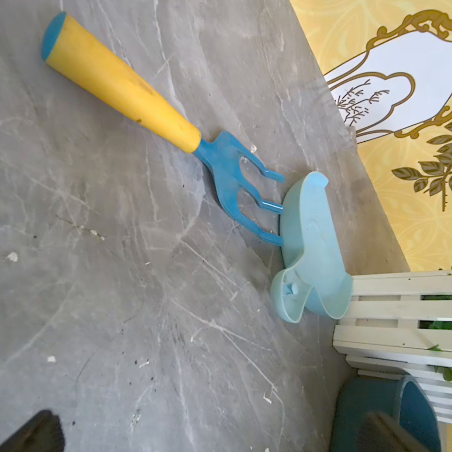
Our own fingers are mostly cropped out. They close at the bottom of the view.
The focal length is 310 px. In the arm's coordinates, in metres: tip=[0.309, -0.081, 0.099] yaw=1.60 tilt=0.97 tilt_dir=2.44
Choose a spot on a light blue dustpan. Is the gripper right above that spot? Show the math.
Light blue dustpan: pixel (295, 291)
Going straight down, the gripper lands at: (78, 382)
Error right in the image ~ 0.152 m
Error up in the image ~ 0.049 m
Image right, in the arm's axes = (cos(yaw), sin(yaw)) = (cos(1.60), sin(1.60)) = (-0.029, 1.000)
Image up, in the arm's axes = (-sin(yaw), cos(yaw)) = (-1.000, -0.029)
Move = error right * image right + error up * image up = 0.152 * (-0.029, 1.000) + 0.049 * (-1.000, -0.029) = (-0.053, 0.151) m
Target = tip + move = (0.309, -0.081) + (-0.053, 0.151) = (0.256, 0.070) m
Distance to move = sqrt((-0.053)**2 + 0.151**2) = 0.160 m
Lined up (within 0.02 m)? 0.160 >= 0.02, so no
